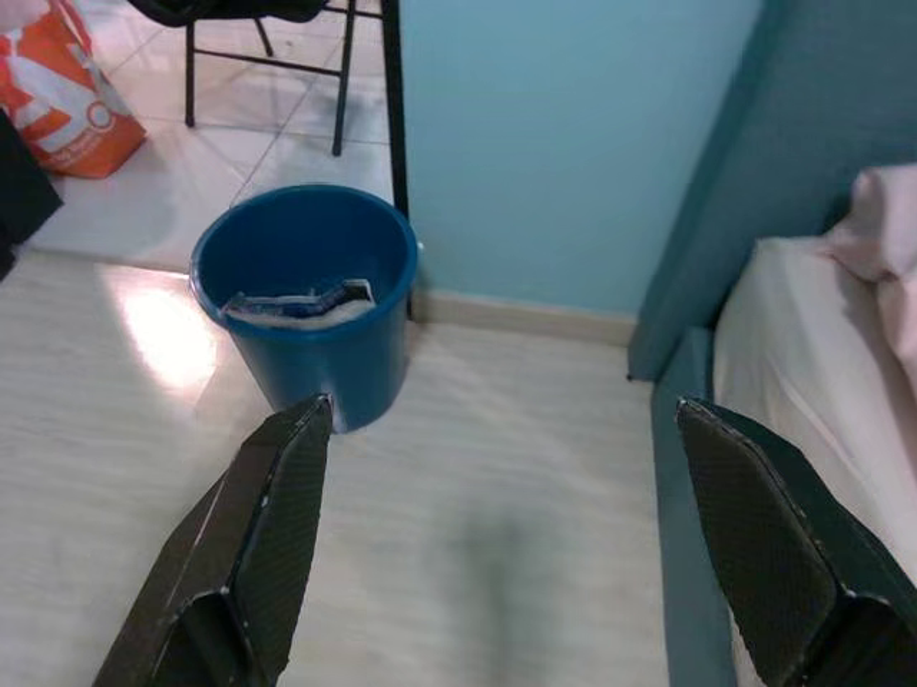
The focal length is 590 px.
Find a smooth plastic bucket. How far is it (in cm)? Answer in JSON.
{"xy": [297, 258], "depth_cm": 89.1}
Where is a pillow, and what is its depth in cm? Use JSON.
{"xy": [874, 242], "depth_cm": 55.1}
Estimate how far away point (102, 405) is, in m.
0.896
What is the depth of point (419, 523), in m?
0.801
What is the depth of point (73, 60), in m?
1.118
